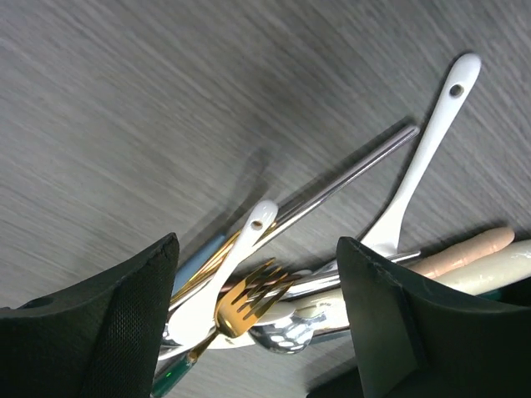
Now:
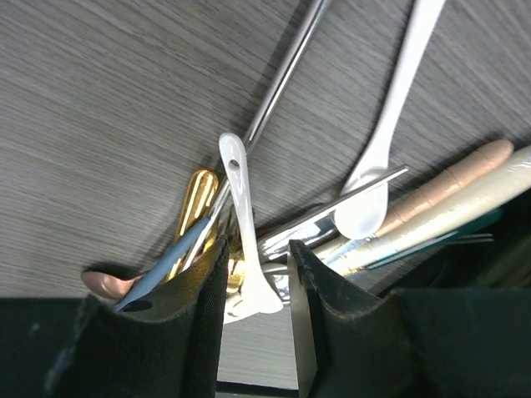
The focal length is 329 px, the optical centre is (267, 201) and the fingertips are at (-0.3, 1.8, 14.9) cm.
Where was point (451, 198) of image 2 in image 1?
[455, 272]
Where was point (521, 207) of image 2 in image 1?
[517, 292]
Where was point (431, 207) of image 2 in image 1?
[436, 277]
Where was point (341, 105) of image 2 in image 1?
[365, 175]
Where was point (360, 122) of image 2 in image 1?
[380, 191]
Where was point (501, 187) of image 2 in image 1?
[503, 270]
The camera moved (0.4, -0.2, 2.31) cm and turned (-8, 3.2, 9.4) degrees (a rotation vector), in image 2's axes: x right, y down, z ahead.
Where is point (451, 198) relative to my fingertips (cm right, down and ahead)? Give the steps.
Same point in image 1: (455, 272)
Lens distortion: small, but there's too little parallax to triangulate reliably
Depth by eye ~ 16.2 cm
Right of the camera = (x - centre x) * depth / focal length = (451 - 267) * 16.2 / 329 = 9.1 cm
Down from the camera = (y - centre y) * depth / focal length = (198 - 201) * 16.2 / 329 = -0.1 cm
Offset = (right, down, depth) - fingertips = (9.1, -0.1, 16.2) - (-0.3, 1.8, 14.9) = (9.4, -1.9, 1.3) cm
If I closed now, would that point be between the fingertips? no
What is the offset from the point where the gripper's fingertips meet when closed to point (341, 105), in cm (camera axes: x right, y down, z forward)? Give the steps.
Same point in image 1: (365, 175)
Lens distortion: small
Without the rotation = (365, 175) rotated by (8, -3.2, -9.4) degrees = (338, 114)
Disparity in y = 114 - 105 = 9 px, too small to triangulate
Depth by eye ~ 13.3 cm
Right of the camera = (x - centre x) * depth / focal length = (341 - 267) * 13.3 / 329 = 3.0 cm
Down from the camera = (y - centre y) * depth / focal length = (105 - 201) * 13.3 / 329 = -3.9 cm
Offset = (right, down, depth) - fingertips = (3.0, -3.9, 13.3) - (-0.3, 1.8, 14.9) = (3.3, -5.7, -1.6) cm
If I closed now, would that point be between the fingertips? no
